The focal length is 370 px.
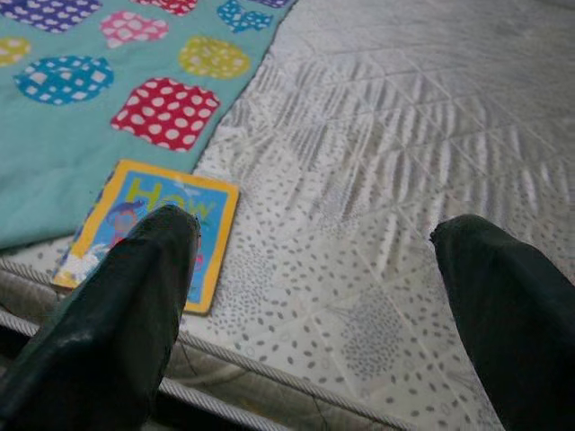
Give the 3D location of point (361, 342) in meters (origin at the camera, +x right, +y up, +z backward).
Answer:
(0.085, -0.146, -0.414)

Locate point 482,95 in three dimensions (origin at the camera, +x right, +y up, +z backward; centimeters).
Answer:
(41.6, 25.1, -77.2)

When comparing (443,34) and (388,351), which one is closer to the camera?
(388,351)

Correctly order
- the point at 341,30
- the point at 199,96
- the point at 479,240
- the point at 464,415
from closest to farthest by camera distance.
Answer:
the point at 479,240, the point at 464,415, the point at 199,96, the point at 341,30

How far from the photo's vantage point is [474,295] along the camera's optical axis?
0.083 m

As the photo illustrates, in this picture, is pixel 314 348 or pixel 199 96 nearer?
pixel 314 348

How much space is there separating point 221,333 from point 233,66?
49.9cm

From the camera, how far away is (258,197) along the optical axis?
0.516 meters

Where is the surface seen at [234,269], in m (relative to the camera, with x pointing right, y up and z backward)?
(-0.063, -0.069, -0.446)

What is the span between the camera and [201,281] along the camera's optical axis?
424mm

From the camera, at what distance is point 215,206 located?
1.608 feet

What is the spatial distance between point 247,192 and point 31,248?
26.8 cm

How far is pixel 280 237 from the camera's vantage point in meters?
0.482

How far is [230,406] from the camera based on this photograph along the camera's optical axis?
0.408 metres

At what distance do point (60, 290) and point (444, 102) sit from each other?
0.723 meters

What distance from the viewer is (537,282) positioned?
0.214ft

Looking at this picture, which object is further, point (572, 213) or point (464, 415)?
point (572, 213)

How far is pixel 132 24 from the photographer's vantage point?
71.0 centimetres

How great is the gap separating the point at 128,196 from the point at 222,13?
0.525 metres

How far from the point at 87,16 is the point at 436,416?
863 mm

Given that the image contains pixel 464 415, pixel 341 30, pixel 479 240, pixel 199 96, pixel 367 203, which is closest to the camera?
pixel 479 240

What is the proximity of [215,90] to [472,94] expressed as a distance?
535 millimetres

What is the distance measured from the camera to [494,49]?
0.911 metres
